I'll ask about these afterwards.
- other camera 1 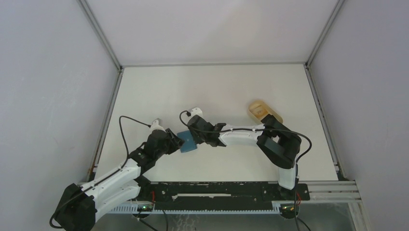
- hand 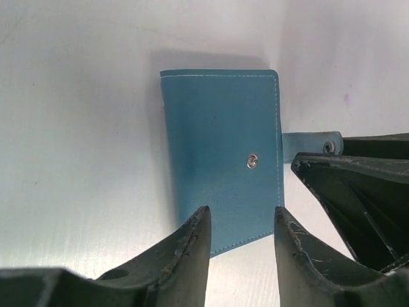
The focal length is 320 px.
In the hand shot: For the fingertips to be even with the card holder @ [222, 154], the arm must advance 1.8 inches.
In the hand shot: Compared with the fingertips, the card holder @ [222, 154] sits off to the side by 0.4 inches left.
